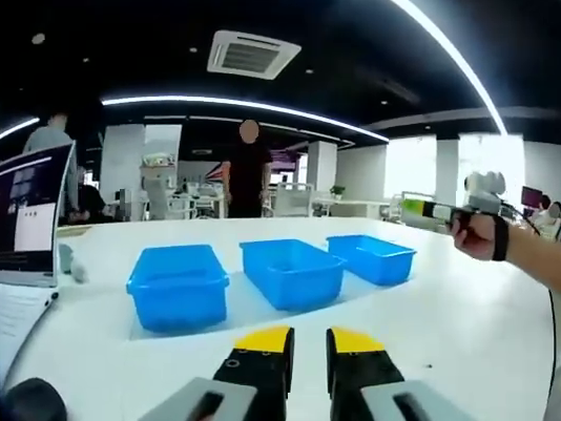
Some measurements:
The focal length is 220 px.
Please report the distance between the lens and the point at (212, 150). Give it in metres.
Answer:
5.08 m
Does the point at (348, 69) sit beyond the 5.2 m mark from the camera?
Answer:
No
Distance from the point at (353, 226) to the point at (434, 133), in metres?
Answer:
4.53 m
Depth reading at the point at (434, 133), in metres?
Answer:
3.84 m
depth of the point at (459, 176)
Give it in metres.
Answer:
3.44 m
